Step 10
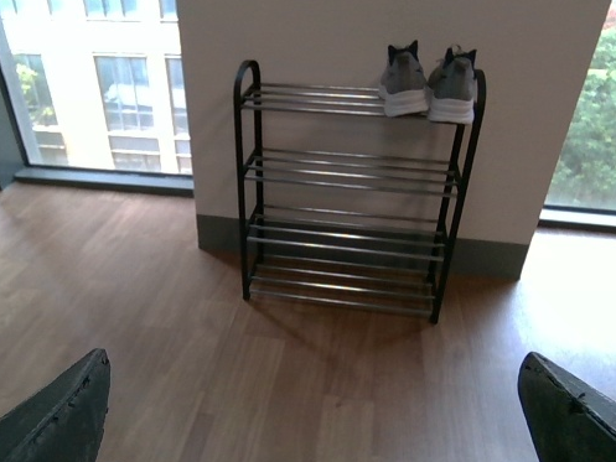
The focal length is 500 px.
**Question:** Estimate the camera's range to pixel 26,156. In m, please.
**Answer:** 1.82 m.

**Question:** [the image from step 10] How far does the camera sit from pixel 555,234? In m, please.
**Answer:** 1.53 m.

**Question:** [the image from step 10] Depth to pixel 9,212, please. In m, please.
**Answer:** 1.54 m.

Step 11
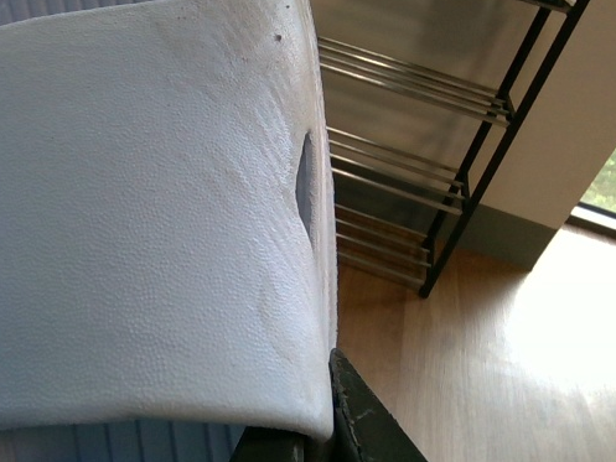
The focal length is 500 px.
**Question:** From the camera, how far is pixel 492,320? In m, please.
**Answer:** 0.93 m.

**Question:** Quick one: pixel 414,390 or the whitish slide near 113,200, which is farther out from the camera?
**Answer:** Pixel 414,390.

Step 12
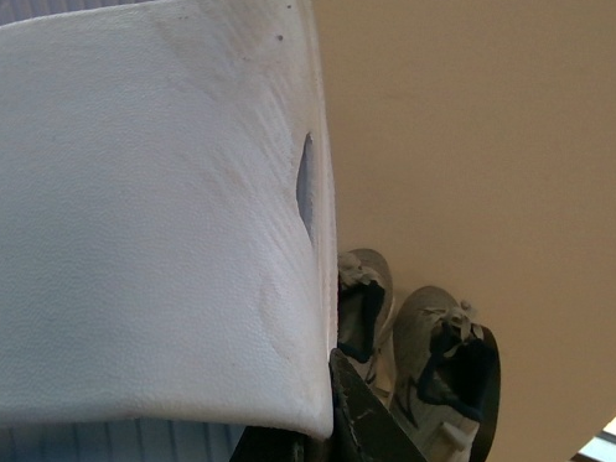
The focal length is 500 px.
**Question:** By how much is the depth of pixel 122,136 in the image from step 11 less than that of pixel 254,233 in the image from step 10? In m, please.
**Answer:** 1.28 m.

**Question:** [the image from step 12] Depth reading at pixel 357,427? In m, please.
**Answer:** 0.07 m.

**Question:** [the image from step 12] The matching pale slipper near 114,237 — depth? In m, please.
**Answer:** 0.07 m.

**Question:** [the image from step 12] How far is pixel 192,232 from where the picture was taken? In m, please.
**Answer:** 0.07 m.

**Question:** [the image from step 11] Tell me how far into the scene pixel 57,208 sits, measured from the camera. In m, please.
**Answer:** 0.07 m.

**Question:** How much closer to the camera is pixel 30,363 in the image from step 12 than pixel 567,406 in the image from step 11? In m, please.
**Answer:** 0.75 m.

